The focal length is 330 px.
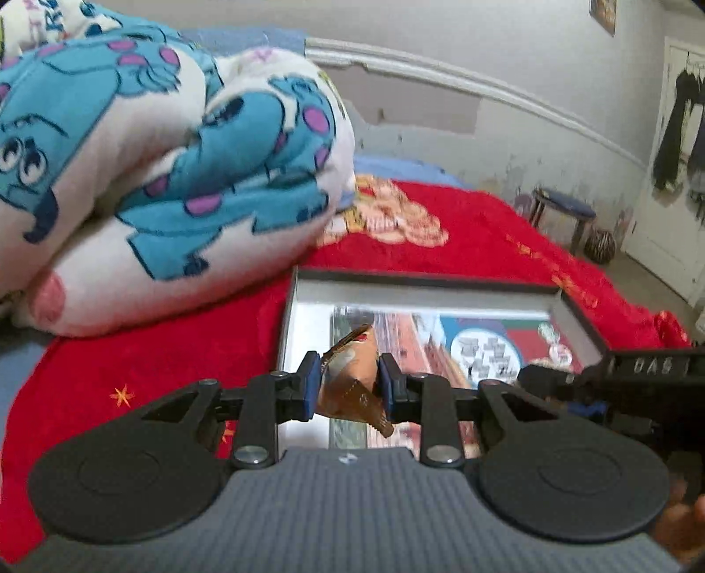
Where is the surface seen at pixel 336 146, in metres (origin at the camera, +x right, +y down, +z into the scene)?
(-0.013, -0.147, 0.340)

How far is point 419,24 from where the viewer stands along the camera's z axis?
89.3 cm

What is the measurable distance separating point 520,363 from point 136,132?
0.417 m

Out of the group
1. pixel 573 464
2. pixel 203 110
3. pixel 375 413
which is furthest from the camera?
pixel 203 110

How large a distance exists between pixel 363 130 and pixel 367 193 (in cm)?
58.2

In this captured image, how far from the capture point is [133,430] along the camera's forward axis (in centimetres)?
5.9

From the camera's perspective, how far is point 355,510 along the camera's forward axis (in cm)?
4.5

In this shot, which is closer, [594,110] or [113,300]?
[113,300]

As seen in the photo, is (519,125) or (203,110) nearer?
(203,110)

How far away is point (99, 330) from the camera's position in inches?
9.40

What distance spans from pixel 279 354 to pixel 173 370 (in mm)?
97

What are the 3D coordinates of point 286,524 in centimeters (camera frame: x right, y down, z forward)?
(-1.0, 3.9, 4.1)

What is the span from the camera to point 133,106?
213mm

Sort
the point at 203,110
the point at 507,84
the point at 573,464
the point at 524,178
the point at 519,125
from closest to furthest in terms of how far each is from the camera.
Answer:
1. the point at 573,464
2. the point at 203,110
3. the point at 507,84
4. the point at 519,125
5. the point at 524,178

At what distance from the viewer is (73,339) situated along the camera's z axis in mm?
228

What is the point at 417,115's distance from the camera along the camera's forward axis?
109.2cm

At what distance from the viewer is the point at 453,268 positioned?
1.368 feet

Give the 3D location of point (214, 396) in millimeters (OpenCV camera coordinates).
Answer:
(-39, 34, 86)

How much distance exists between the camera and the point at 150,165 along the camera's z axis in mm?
263

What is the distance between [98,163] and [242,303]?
0.196m

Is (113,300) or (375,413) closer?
(375,413)

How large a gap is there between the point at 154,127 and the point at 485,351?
0.378 meters

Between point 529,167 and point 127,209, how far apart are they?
164.7cm
